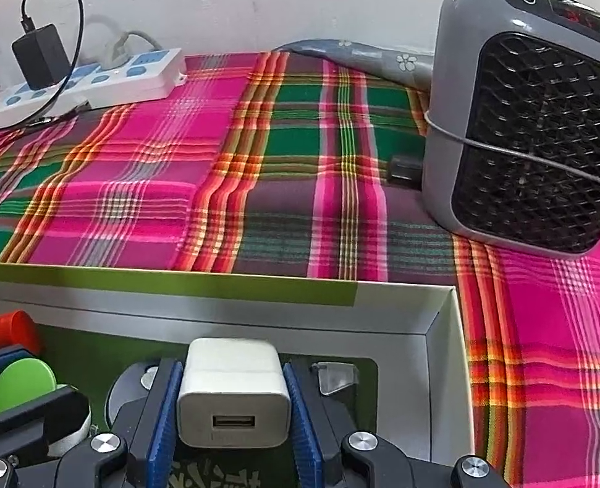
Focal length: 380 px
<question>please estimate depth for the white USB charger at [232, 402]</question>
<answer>I'd say 9.6 centimetres.</answer>
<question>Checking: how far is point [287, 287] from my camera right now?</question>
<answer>About 13.7 centimetres.</answer>
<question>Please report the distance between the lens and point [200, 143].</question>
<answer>About 25.6 centimetres from the camera.</answer>
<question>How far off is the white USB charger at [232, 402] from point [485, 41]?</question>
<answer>15.2 centimetres</answer>
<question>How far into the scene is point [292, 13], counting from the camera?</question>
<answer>35.4 centimetres, roughly.</answer>
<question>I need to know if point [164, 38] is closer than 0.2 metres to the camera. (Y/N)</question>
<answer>N</answer>
